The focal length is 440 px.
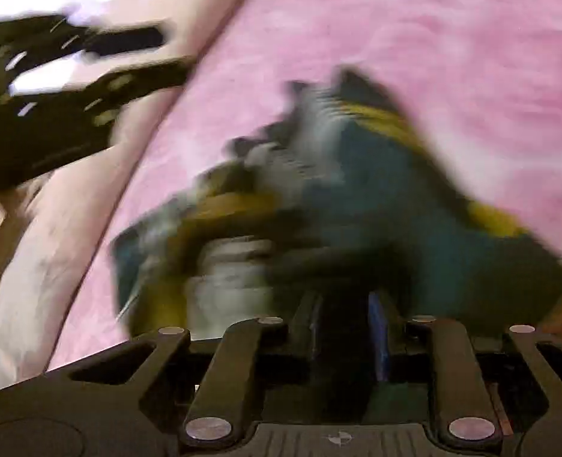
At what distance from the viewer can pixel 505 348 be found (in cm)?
8.2

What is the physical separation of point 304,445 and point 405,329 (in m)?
0.049

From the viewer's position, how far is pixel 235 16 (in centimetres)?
58.0

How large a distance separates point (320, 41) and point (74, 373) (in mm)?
397

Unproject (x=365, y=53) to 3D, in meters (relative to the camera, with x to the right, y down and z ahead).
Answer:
(0.069, -0.147, 0.356)

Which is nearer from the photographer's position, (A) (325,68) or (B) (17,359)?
(A) (325,68)

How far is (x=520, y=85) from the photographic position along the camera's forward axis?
0.787 ft

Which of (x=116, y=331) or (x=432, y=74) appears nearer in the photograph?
(x=432, y=74)

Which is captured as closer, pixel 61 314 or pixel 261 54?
pixel 261 54

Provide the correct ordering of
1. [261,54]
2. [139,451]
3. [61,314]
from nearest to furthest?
[139,451] < [261,54] < [61,314]

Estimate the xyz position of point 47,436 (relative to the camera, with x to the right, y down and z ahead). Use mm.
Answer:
(-35, 31, 56)

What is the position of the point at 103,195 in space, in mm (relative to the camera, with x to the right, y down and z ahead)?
(-279, -48, 669)

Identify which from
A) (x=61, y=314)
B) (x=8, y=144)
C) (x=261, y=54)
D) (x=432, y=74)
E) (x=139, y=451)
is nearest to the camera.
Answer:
(x=139, y=451)

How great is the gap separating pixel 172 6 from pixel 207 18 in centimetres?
6.1

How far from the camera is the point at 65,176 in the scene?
672 millimetres

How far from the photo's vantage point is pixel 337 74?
1.196 ft

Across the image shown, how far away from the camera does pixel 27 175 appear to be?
20.4cm

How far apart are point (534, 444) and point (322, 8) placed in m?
0.451

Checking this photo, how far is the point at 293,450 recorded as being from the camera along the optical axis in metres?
0.057

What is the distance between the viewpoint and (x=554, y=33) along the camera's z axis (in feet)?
0.748

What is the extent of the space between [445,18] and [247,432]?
0.331 metres

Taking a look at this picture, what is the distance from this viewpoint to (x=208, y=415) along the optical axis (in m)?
0.065

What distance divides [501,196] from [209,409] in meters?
0.217
